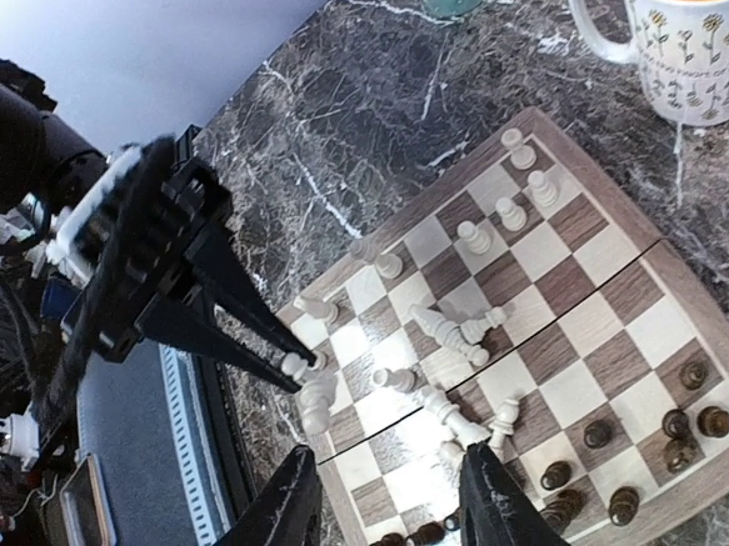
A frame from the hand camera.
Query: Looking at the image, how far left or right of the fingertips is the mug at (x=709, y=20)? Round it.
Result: right: 0.17m
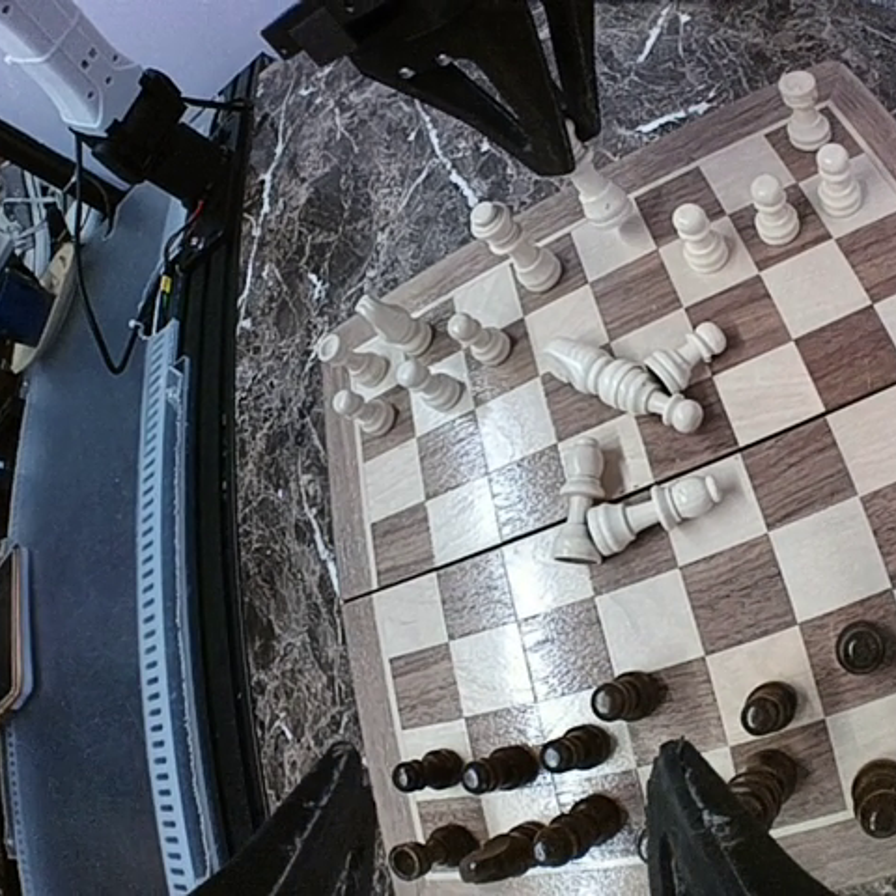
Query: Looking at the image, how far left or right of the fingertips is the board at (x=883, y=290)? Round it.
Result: right: 0.12m
